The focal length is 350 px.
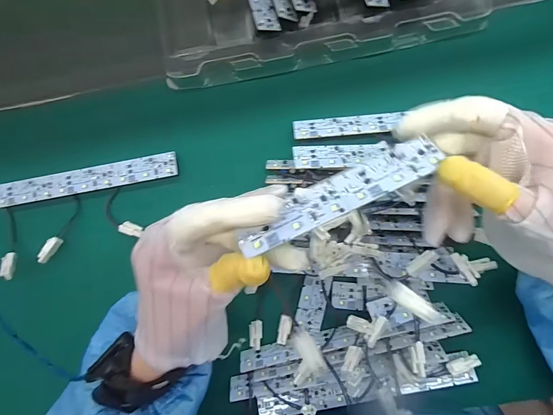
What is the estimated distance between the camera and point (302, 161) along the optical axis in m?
0.310

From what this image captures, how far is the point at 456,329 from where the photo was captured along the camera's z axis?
1.024 feet

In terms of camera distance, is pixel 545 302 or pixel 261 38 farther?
pixel 261 38

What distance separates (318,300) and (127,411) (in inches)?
6.94

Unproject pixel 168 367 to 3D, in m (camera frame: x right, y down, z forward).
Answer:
(-0.069, 0.101, 0.223)

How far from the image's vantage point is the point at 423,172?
20.1 cm

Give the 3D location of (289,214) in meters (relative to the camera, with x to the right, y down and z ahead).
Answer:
(0.007, 0.004, 0.198)

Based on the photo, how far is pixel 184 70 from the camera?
13.58 inches

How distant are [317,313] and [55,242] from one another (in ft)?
0.879

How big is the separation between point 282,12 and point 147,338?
0.306m

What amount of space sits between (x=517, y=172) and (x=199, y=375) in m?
0.254

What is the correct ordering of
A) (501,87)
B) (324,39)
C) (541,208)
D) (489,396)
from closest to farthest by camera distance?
(541,208) < (324,39) < (489,396) < (501,87)

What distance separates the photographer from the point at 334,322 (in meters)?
0.329

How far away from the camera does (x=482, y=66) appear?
842mm

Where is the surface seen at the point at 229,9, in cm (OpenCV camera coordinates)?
(-5.1, -21.2, 36.5)

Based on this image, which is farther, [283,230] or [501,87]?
[501,87]

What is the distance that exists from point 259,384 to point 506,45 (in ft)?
2.890

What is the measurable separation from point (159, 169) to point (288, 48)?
0.572 ft

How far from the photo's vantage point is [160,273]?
0.198 m

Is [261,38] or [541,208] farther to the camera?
[261,38]

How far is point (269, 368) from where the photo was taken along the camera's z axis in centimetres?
32.0

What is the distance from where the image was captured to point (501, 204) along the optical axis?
18.8 cm

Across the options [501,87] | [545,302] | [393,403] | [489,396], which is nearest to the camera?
[545,302]
